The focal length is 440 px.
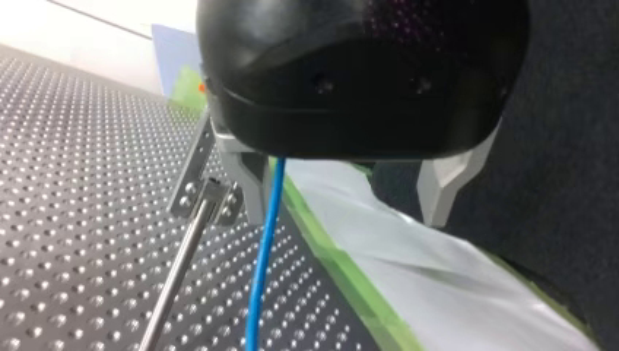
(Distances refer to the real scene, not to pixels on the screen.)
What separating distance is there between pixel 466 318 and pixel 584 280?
0.986 feet

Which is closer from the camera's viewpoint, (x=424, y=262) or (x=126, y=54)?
(x=424, y=262)

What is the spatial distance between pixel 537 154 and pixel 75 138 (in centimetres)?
65.2

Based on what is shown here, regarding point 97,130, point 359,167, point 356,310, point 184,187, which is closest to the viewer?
point 184,187

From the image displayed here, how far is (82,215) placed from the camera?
35.1cm

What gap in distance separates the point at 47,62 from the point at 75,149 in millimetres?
332

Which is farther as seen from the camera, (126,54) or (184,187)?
(126,54)

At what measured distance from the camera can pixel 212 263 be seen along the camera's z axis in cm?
36.7

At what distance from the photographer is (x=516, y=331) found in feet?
1.718

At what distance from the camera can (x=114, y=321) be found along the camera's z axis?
0.266 meters

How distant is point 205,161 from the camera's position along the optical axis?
0.633 ft

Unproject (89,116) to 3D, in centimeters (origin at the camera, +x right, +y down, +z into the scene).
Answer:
(-27.9, -9.1, 55.4)

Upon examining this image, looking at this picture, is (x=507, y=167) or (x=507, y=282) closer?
(x=507, y=282)

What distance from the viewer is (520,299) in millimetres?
643

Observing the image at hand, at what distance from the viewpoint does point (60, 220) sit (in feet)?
1.095

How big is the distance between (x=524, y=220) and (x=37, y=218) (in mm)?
692

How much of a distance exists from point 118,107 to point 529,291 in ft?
2.215

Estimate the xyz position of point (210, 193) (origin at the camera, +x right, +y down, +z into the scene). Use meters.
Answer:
(-0.047, 0.002, 0.201)

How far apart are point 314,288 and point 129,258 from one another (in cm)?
16.1

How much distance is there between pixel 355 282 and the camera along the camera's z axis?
449mm

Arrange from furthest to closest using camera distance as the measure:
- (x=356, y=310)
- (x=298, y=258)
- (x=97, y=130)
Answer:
1. (x=97, y=130)
2. (x=298, y=258)
3. (x=356, y=310)

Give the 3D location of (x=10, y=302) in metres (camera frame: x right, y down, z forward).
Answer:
(-0.168, 0.062, 0.246)

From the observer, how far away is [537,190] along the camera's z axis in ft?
2.353
